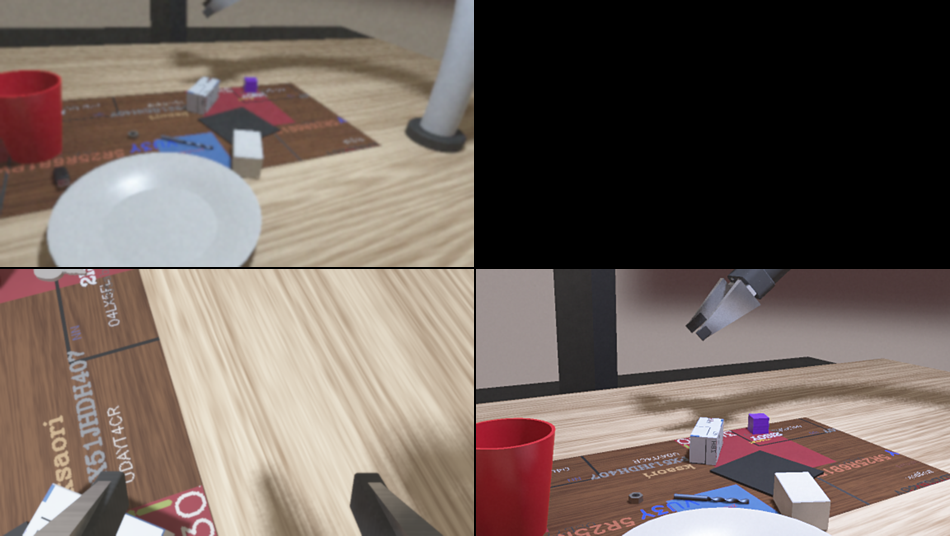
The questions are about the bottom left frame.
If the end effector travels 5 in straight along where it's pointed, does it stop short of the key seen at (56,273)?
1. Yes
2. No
1
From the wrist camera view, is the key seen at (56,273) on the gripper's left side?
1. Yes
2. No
1
